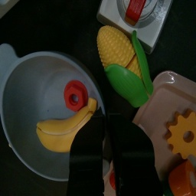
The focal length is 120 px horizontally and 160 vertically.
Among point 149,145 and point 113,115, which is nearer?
point 149,145

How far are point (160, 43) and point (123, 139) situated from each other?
11.1 centimetres

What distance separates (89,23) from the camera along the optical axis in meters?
0.15

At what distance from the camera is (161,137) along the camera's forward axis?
0.16m

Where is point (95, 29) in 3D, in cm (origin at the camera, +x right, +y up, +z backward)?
(-0.4, 6.5, -15.2)

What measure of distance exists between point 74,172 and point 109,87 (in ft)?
0.35

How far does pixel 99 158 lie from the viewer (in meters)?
0.07

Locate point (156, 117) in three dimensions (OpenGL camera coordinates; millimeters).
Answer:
(76, -20, -157)

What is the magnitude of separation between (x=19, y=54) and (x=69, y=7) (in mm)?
93

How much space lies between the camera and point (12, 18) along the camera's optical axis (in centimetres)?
17.0

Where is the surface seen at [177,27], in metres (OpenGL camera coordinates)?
(0.090, 0.060, -0.136)

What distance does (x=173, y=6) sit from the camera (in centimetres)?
13.3

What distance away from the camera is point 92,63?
0.16 meters

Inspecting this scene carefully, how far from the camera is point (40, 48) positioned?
17.1 centimetres

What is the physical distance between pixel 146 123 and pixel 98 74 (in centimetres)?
8.1

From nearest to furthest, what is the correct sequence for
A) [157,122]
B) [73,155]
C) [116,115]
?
1. [73,155]
2. [116,115]
3. [157,122]

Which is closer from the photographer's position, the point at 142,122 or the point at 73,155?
the point at 73,155

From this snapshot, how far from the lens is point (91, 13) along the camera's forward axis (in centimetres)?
14.9

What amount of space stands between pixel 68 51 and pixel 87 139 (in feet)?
0.37

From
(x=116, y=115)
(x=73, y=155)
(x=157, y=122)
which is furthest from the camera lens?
(x=157, y=122)

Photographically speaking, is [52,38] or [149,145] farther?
[52,38]

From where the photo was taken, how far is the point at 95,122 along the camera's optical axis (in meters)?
0.10

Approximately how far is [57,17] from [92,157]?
0.480 feet
